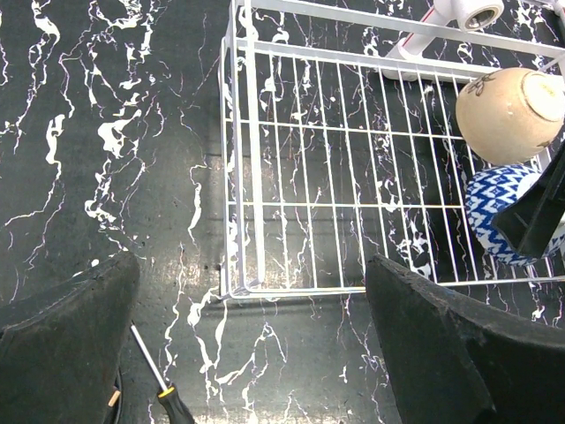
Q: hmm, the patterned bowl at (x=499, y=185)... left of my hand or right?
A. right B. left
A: A
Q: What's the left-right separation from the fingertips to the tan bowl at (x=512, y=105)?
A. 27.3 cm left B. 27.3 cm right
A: B
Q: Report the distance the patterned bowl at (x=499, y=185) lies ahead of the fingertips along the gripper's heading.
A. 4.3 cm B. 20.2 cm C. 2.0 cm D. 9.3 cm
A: B
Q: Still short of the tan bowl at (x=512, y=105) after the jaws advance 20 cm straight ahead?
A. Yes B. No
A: A
